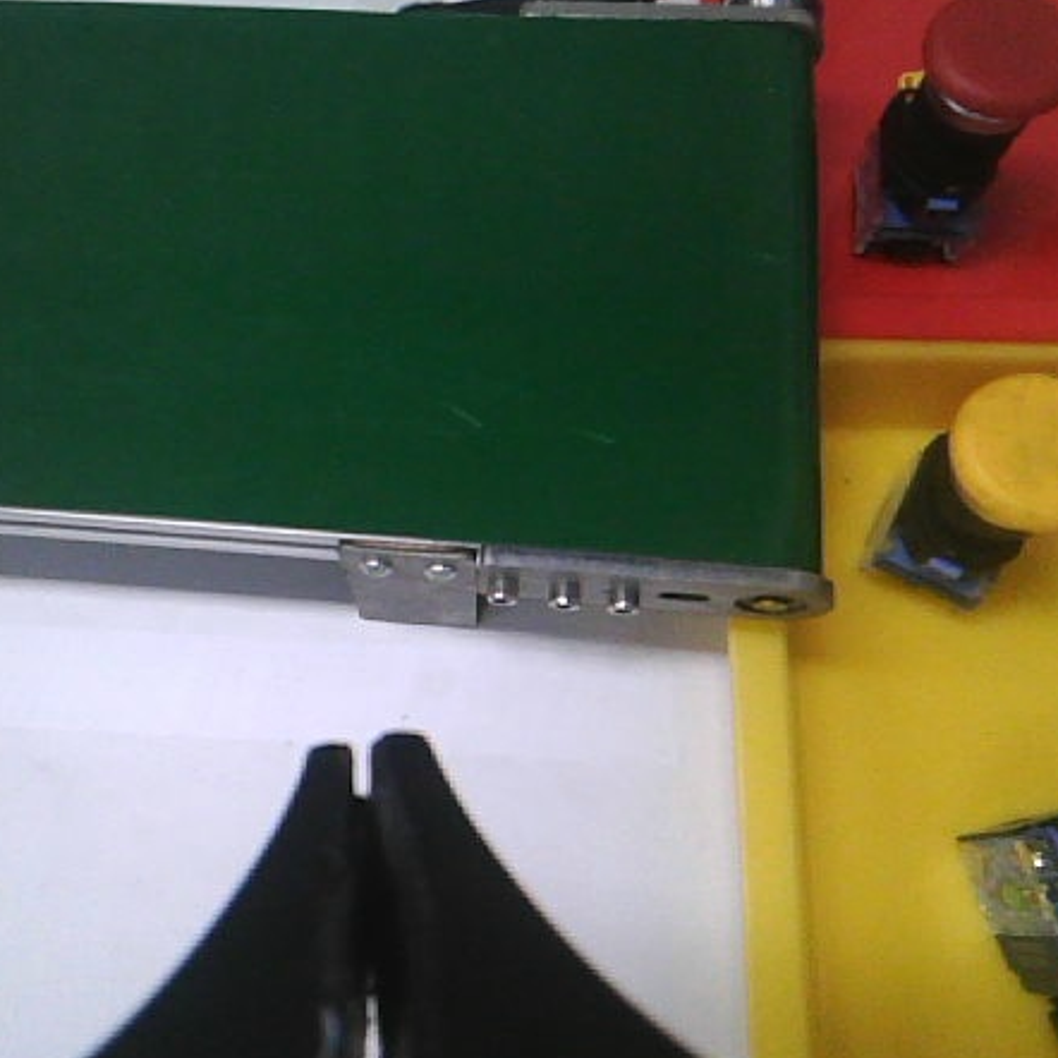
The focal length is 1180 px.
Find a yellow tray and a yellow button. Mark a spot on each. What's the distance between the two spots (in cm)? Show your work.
Yellow tray: pixel (906, 719), depth: about 32.0 cm
Yellow button: pixel (1040, 444), depth: about 26.3 cm
Difference across the image: about 7.1 cm
Depth difference = 32.0 - 26.3 = 5.7 cm
Total distance = sqrt(difference across the image^2 + depth difference^2) = sqrt(7.1^2 + 5.7^2) = 9.1 cm
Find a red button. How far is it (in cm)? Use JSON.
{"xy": [1001, 49], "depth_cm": 29.4}
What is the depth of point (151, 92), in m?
0.32
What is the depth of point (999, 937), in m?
0.30
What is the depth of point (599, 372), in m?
0.28
